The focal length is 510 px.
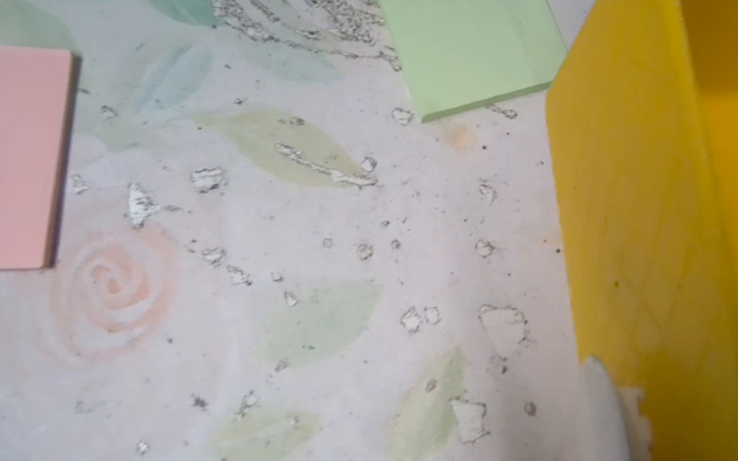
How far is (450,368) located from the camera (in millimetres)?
203

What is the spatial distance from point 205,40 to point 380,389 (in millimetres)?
150

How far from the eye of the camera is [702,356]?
0.072 metres

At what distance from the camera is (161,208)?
0.702ft

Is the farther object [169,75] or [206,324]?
[169,75]

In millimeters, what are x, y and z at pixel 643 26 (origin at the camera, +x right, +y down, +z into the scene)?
(52, -36, 87)

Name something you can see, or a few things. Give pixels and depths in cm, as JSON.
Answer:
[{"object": "green sticky note", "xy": [465, 22], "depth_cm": 23.2}]

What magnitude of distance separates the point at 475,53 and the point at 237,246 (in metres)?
0.127

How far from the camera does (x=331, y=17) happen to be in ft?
0.771

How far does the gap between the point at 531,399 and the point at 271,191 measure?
0.130 metres

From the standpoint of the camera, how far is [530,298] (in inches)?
8.26

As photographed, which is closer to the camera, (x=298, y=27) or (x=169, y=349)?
(x=169, y=349)

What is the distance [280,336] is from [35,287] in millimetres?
82

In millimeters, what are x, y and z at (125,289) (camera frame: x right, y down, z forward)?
(-82, 19, 207)

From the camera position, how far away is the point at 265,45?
0.756 feet

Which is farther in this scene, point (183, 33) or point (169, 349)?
point (183, 33)

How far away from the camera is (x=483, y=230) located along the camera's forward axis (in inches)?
8.50

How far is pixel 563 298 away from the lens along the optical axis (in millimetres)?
210
